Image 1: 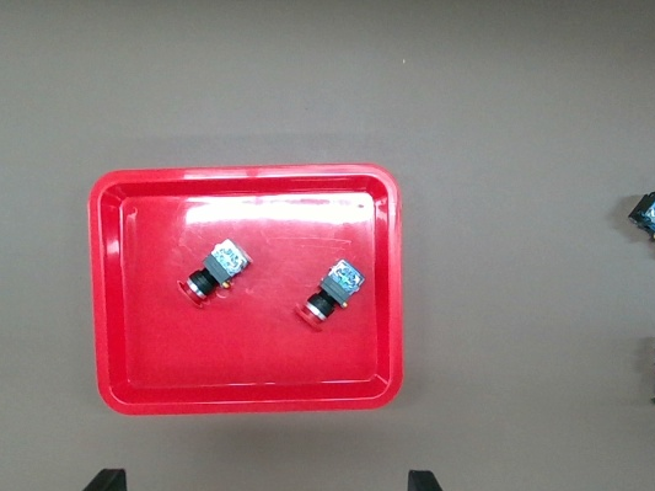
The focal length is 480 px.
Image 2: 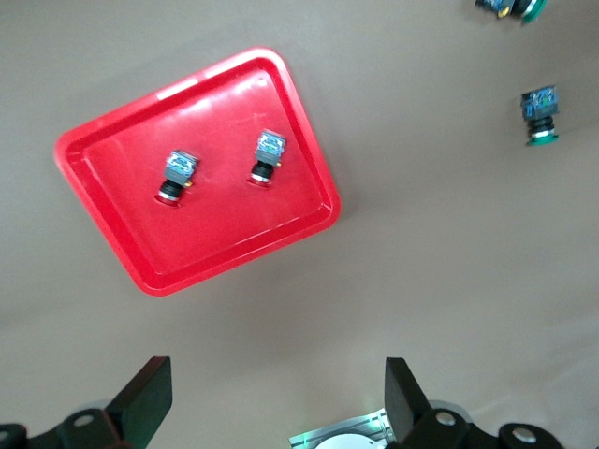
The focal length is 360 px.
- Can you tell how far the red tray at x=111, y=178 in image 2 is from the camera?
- 20.3 inches
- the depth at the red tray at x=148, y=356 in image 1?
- 21.2 inches
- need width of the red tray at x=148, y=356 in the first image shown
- 13.0 inches
